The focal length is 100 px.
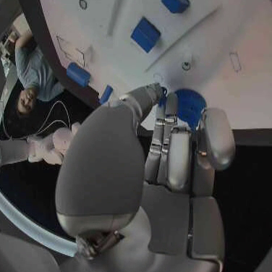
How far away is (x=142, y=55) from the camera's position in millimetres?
103

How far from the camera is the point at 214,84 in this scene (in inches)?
3.44

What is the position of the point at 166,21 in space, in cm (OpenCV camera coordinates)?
(2.5, -7.6, 5.8)

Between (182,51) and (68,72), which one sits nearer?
(182,51)

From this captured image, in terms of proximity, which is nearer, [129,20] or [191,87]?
[129,20]

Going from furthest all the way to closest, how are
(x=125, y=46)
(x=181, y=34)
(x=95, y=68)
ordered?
(x=95, y=68) → (x=125, y=46) → (x=181, y=34)

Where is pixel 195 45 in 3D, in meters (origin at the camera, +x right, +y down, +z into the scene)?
(0.057, -0.067, 0.067)

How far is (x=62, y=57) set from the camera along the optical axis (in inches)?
7.84

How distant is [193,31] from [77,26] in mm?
152

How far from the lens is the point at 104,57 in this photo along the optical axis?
0.139 meters

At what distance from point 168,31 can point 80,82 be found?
8.78 inches

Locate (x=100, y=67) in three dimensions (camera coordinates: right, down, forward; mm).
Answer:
(-71, -108, 170)

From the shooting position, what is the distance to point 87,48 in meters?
0.128

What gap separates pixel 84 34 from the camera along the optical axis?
0.342ft

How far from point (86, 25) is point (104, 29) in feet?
0.109

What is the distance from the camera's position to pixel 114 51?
11.8 cm

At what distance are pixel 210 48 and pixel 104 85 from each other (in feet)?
0.751

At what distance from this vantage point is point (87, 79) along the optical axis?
21.9cm

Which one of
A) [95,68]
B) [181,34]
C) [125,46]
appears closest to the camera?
[181,34]

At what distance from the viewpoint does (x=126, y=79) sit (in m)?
0.164

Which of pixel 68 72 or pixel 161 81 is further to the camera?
pixel 68 72

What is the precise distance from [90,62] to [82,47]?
38 millimetres
